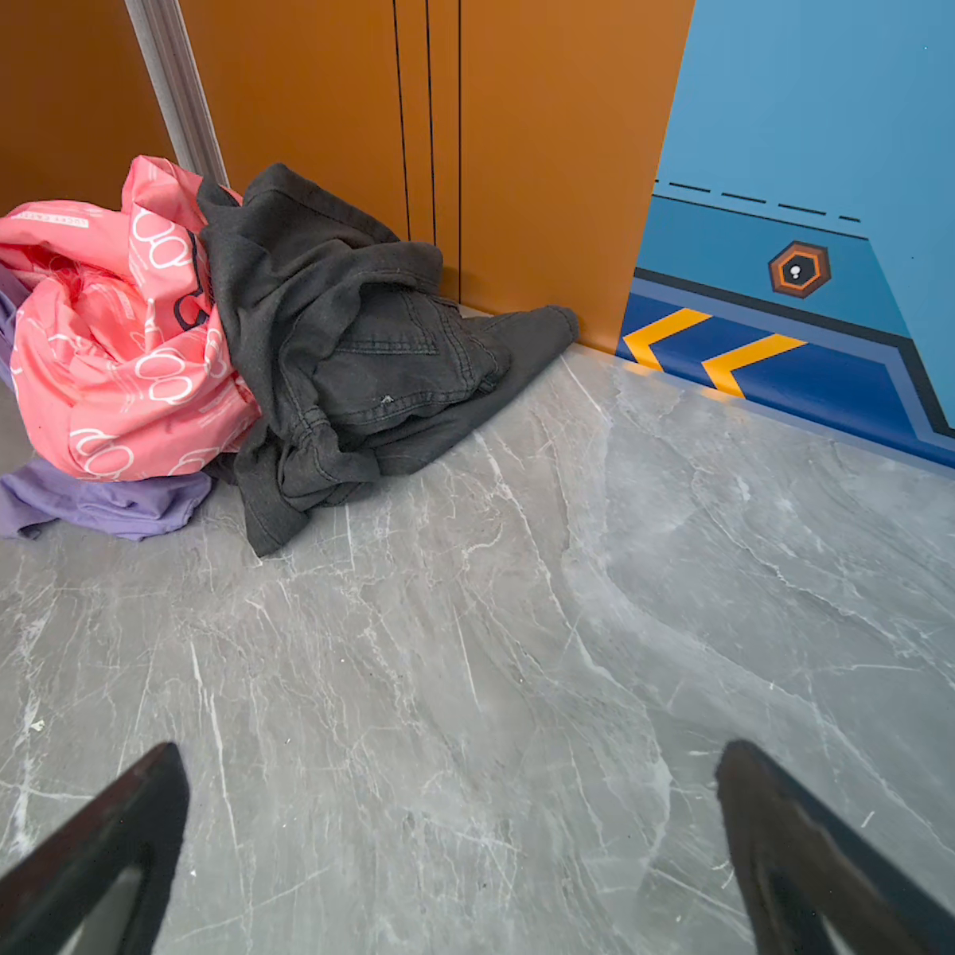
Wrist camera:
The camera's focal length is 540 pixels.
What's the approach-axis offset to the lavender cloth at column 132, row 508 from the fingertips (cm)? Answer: Around 28 cm forward.
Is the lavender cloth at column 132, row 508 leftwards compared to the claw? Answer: yes
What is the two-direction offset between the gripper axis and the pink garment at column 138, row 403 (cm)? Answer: It's 18 cm left and 3 cm down in the gripper's frame.
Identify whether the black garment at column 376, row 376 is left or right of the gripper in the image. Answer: Left!
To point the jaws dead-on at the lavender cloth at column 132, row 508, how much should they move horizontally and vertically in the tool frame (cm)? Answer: It's 23 cm left and 12 cm down.
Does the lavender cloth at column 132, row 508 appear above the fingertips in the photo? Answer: Yes.
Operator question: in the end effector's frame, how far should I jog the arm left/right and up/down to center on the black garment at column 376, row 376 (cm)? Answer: Go 5 cm left and 4 cm down.
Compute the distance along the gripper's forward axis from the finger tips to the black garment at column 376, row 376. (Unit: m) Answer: Around 0.34 m to go.
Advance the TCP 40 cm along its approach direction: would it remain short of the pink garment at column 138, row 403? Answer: no
